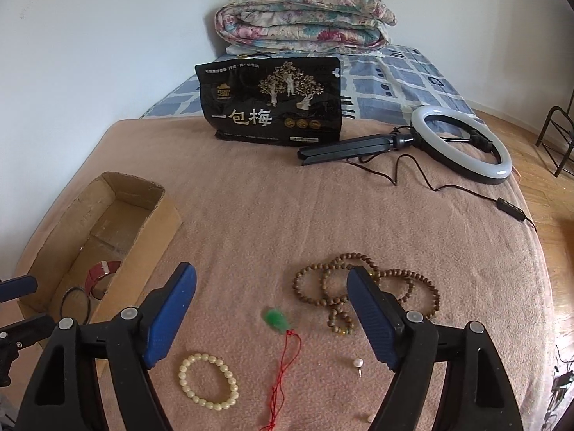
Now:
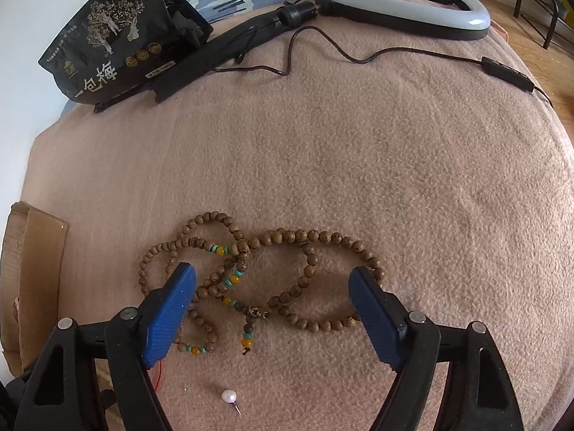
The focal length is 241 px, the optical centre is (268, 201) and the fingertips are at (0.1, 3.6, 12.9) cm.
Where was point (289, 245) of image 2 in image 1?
[399, 277]
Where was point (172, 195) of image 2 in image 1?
[323, 236]
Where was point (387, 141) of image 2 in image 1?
[443, 238]
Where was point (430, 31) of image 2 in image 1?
[473, 176]
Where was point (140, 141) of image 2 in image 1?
[286, 188]
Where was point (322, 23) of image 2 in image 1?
[414, 153]
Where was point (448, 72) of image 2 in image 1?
[477, 205]
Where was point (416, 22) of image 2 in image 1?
[466, 169]
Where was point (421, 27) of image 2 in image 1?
[469, 173]
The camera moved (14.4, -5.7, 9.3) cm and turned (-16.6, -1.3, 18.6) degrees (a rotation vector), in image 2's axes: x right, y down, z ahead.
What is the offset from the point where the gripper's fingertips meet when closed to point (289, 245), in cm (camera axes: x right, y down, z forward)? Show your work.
Match in image 1: (399, 277)
Lens distortion: too large to triangulate
Estimated depth ≈ 13.8 cm
Right of the camera = (x - centre x) × depth / focal length = (289 - 268) × 13.8 / 241 = 1.2 cm
Down from the camera = (y - centre y) × depth / focal length = (245 - 201) × 13.8 / 241 = 2.5 cm
From the fingertips = (right, down, depth) - fingertips = (1.2, 2.5, 13.8) - (0.1, 3.6, 12.9) = (1.1, -1.1, 0.9) cm
Between the fingers? maybe
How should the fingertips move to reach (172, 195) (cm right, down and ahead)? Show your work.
Match in image 1: (323, 236)
Lens distortion: small
Corrected for the turn = (323, 236) rotated by (16.6, 1.3, -18.6) degrees = (326, 146)
Disparity in x = 326 - 172 = 154 px
Pixels from centre = 326 - 268 = 58 px
Depth = (focal length × move right - pixels from centre × move ahead) / disparity = (241 × 14.4 - 58 × 9.3) / 154 = (3470.4 - 539.4) / 154 = 2931 / 154 = 19.0 cm
Right of the camera ≈ -8.1 cm
Down from the camera ≈ -0.5 cm
From the fingertips = (right, down, depth) - fingertips = (-8.1, -0.5, 19.0) - (0.1, 3.6, 12.9) = (-8.2, -4.1, 6.1) cm
Between the fingers? no
